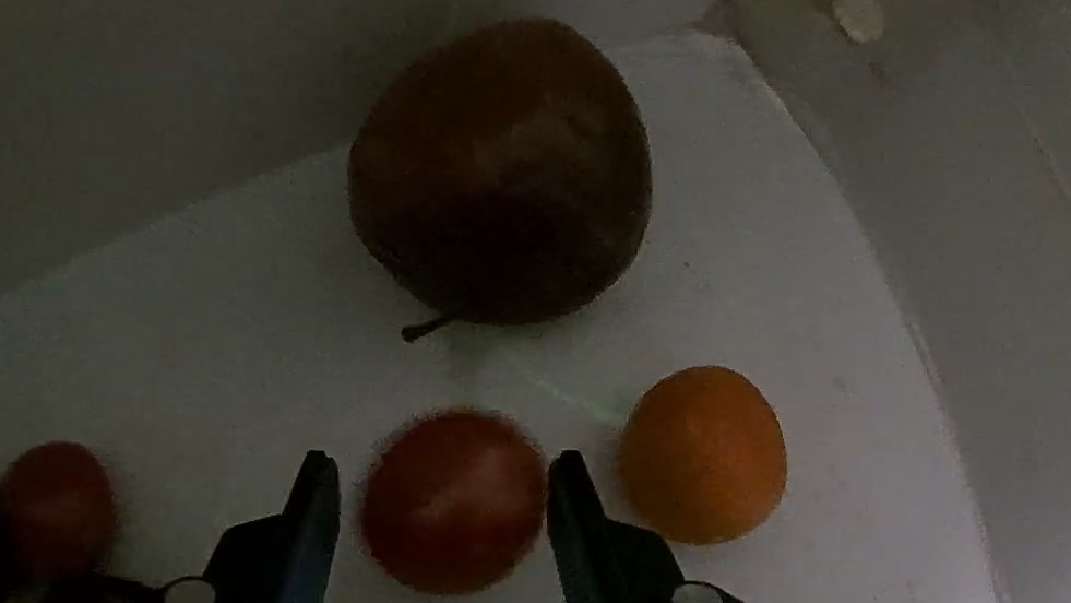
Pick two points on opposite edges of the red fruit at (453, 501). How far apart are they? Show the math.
Actual size: about 3.2 cm
Edge pixels: (453, 410), (453, 594)
Size in the image = 594 - 410 = 184 px
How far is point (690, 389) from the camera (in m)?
0.138
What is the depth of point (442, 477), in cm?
10.6
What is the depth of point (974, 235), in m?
0.132
